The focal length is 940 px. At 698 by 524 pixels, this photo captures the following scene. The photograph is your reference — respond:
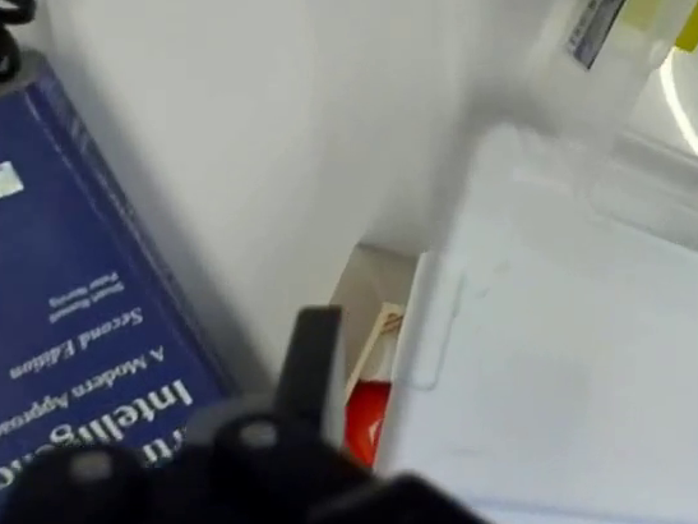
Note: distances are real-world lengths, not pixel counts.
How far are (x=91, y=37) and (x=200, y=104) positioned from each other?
0.186 feet

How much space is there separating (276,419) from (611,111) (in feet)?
1.17

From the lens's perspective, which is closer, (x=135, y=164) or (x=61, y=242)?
(x=61, y=242)

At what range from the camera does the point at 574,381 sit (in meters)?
0.50

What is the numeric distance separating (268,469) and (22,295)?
0.34 meters

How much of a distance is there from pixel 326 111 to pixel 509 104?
9.8 centimetres

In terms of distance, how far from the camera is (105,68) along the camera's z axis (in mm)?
431

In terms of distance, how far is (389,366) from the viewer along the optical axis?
47.9 cm

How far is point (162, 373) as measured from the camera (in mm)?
449

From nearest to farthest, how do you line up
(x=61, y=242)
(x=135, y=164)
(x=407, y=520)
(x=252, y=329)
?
(x=407, y=520)
(x=61, y=242)
(x=135, y=164)
(x=252, y=329)

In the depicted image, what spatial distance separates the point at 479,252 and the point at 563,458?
0.422 ft

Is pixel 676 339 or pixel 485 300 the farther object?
pixel 676 339

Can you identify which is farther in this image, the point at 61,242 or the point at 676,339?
the point at 676,339

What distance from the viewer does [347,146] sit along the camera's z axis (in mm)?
475

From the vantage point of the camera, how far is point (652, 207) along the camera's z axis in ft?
1.75

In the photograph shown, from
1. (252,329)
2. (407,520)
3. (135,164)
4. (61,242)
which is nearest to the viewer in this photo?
(407,520)

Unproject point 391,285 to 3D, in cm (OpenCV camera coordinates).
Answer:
(2.2, 1.2, 47.8)

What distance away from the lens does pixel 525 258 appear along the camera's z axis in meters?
0.47

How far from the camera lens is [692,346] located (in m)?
0.54

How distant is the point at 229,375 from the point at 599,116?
23.3cm

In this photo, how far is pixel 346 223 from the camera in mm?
496

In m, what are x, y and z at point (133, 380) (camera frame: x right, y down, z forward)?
(-0.100, 0.055, 0.447)

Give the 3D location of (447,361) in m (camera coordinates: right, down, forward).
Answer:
(0.049, 0.049, 0.458)
